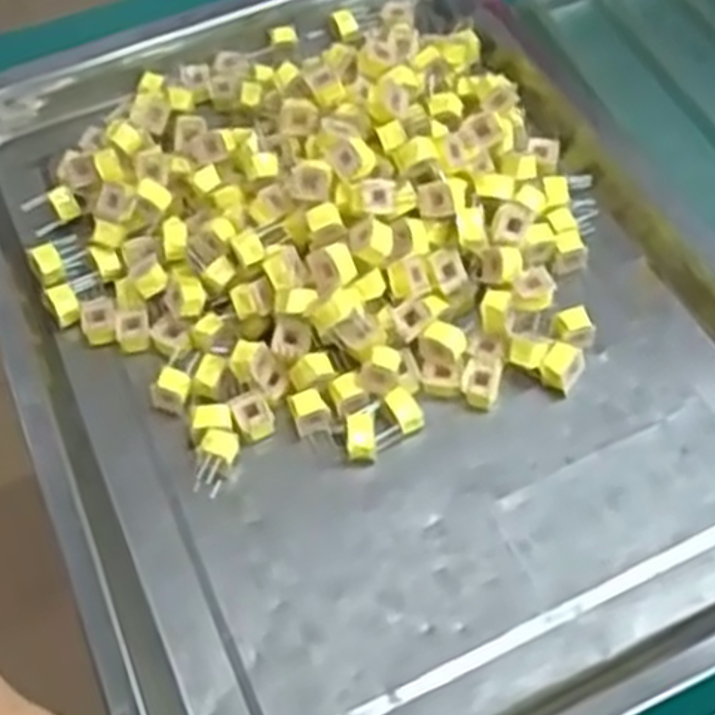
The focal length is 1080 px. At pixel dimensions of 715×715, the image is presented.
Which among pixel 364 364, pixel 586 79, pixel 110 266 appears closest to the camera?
pixel 364 364

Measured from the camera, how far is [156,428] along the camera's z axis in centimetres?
44.6

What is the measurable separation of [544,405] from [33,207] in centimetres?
24.3

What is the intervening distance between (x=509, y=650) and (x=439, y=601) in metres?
0.030

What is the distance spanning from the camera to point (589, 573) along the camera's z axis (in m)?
0.402

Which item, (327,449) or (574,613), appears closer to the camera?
(574,613)

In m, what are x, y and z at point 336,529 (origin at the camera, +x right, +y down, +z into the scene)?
(-0.008, 0.065, 0.419)

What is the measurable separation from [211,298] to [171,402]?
4.5 centimetres

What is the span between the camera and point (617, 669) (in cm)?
37.0

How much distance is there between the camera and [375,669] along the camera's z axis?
0.387 metres

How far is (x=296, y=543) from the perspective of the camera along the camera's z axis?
417mm

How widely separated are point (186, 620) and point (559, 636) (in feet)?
0.432

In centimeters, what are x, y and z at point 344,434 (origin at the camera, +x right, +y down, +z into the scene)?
(-0.5, 3.0, 43.3)

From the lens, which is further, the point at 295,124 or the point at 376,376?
the point at 295,124

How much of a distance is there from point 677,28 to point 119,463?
1.154 feet

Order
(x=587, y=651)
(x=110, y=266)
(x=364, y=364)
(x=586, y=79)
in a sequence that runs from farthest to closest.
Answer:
(x=586, y=79) → (x=110, y=266) → (x=364, y=364) → (x=587, y=651)

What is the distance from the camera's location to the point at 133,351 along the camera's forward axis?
45.7 centimetres

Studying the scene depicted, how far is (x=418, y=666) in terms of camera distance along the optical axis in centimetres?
38.7

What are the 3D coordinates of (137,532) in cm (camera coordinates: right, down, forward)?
(-8.4, 6.7, 42.3)

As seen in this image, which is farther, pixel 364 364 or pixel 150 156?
pixel 150 156

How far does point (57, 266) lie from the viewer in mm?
474

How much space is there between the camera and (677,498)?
0.414m

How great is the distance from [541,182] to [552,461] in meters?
0.127
